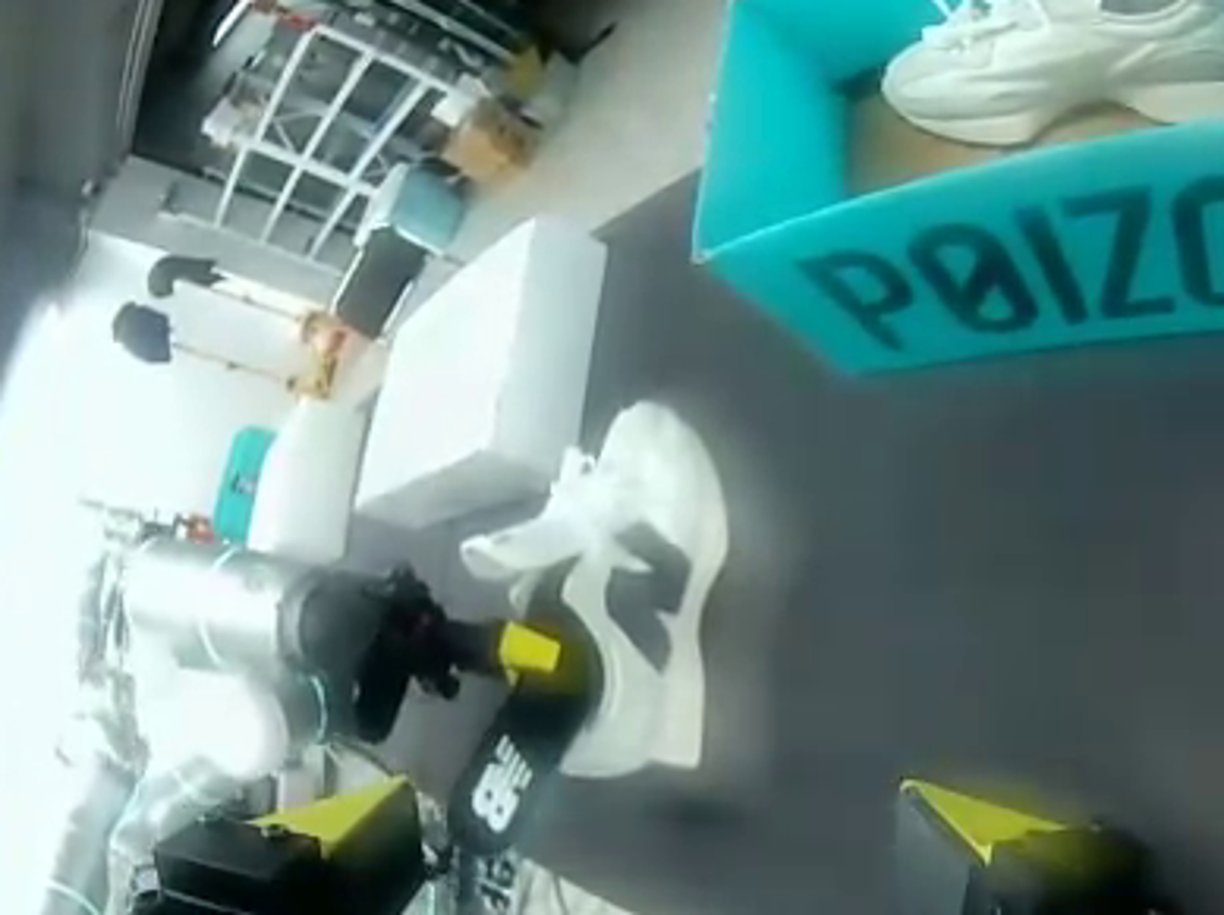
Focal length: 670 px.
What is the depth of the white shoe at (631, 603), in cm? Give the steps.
True size ≈ 23.6 cm
Edges: (563, 460), (701, 749)
Size in the image = √((701 − 563)² + (749 − 460)²) = 320 px
Depth = focal length × true size / size in the image = 670 × 23.6 / 320 = 49.4 cm
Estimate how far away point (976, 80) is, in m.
0.325
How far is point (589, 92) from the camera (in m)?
2.666
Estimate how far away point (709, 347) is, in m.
0.552
